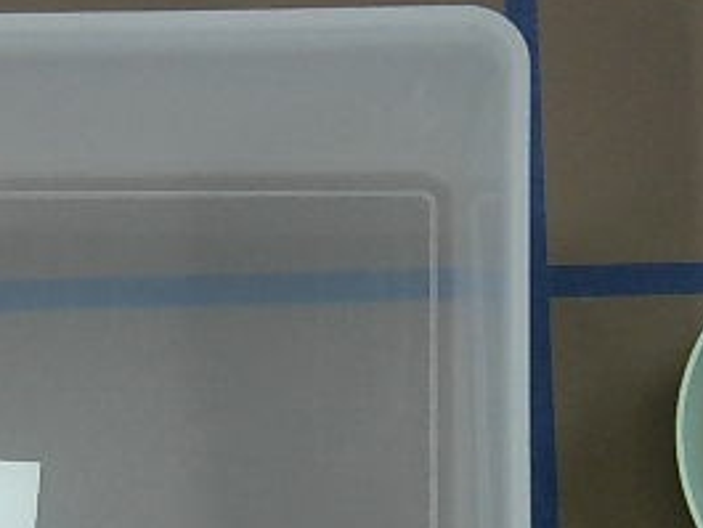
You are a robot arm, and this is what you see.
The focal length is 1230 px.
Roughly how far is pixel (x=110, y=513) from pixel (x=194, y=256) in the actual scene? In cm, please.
8.4 centimetres

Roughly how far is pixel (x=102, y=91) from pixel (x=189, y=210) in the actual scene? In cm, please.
6.6 centimetres

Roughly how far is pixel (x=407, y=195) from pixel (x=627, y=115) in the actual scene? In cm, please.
7.3 centimetres

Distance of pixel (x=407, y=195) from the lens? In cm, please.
38.9 centimetres

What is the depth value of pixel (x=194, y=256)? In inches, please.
15.2 inches

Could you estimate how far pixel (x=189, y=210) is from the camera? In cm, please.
38.9 centimetres

